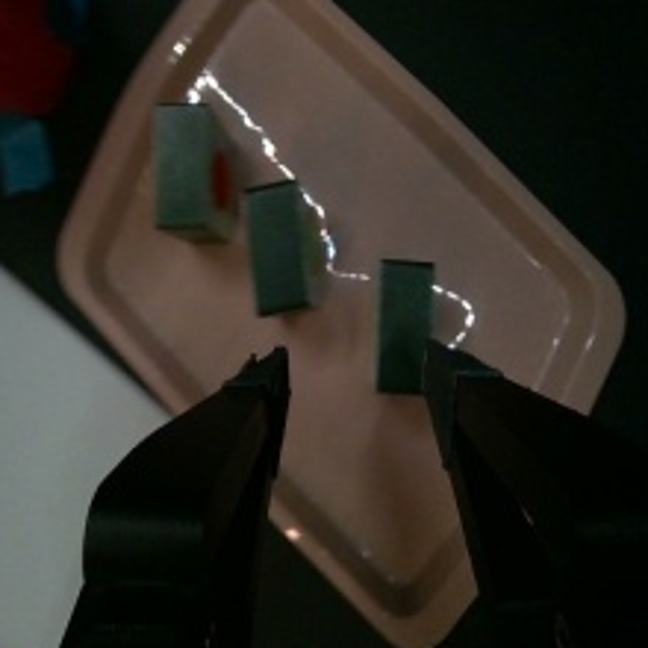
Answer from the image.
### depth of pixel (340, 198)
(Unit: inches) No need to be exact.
Looks like 8 inches.

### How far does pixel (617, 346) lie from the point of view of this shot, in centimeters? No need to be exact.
Its depth is about 18 centimeters.

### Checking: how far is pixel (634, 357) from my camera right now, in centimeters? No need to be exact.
It's about 19 centimeters away.

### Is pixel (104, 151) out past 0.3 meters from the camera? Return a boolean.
False

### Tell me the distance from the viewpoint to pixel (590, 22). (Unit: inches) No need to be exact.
Roughly 8 inches from the viewpoint.

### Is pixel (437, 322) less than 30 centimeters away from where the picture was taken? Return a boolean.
True

